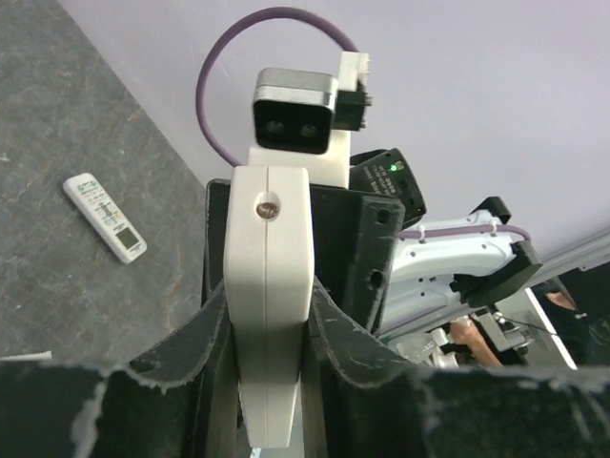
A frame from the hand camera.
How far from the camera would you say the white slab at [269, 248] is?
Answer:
9.5 cm
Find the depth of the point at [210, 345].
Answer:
8.3 cm
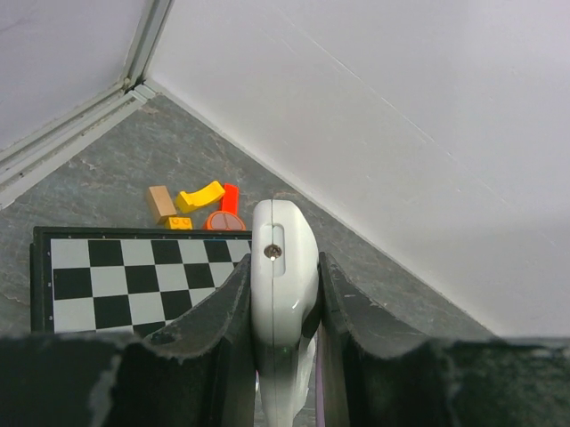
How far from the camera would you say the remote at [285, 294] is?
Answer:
10.8 cm
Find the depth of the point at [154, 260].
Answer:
46.7 cm
